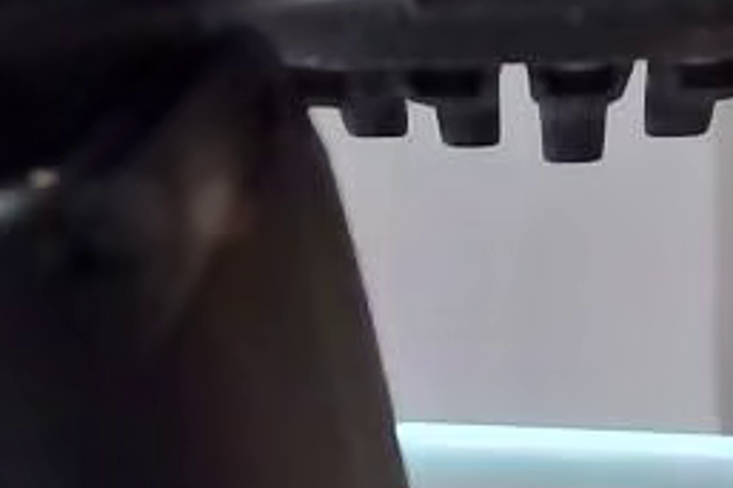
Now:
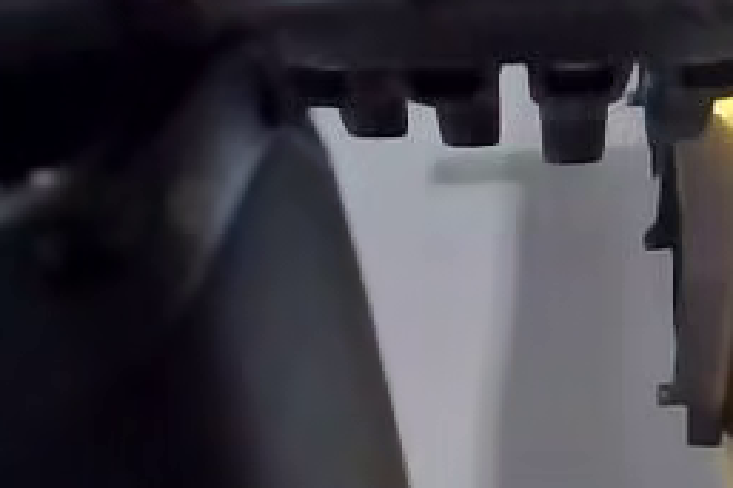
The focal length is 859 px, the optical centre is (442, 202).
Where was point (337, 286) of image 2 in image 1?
on the gripper
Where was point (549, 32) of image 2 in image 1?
on the gripper
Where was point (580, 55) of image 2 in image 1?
on the gripper
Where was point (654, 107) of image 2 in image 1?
on the gripper
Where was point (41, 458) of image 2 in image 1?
on the gripper
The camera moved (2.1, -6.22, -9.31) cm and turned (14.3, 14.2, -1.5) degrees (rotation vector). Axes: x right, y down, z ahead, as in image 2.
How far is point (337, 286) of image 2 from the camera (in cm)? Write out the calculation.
Same point in image 1: it moves with the camera, so can't triangulate
Depth by eye ~ 6.8 cm
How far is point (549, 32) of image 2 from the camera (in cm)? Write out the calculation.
Same point in image 1: it moves with the camera, so can't triangulate
Depth by eye ~ 6.3 cm
